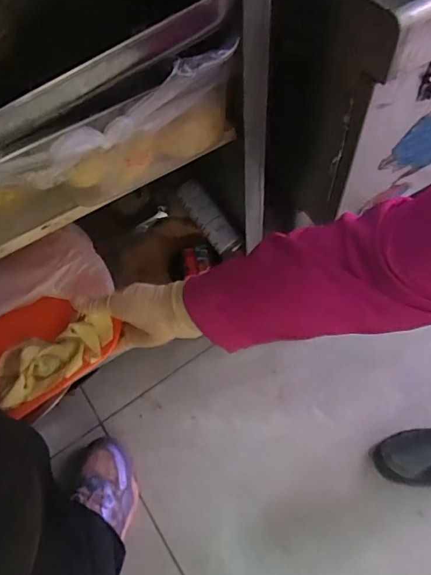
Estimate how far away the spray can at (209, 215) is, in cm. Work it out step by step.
Endpoints: (182, 183), (234, 253)
True size ≈ 15.2 cm
Size in the image = √((234 − 182)² + (253 − 183)²) = 87 px
Focal length ≈ 450 px
Depth = focal length × true size ÷ size in the image = 450 × 15.2 ÷ 87 = 78.6 cm
